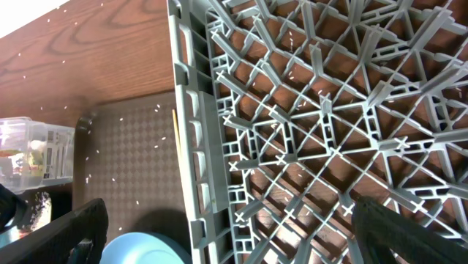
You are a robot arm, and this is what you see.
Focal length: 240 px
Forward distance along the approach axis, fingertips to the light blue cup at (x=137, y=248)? I'd say 19.8 centimetres.
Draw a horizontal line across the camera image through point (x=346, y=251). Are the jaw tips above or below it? In the camera image, the jaw tips are above point (x=346, y=251).
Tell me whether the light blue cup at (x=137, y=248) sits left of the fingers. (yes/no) yes
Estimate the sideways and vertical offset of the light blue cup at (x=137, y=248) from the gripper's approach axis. Move the gripper 15.6 centimetres left and 26.3 centimetres down.
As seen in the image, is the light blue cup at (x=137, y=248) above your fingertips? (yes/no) No.
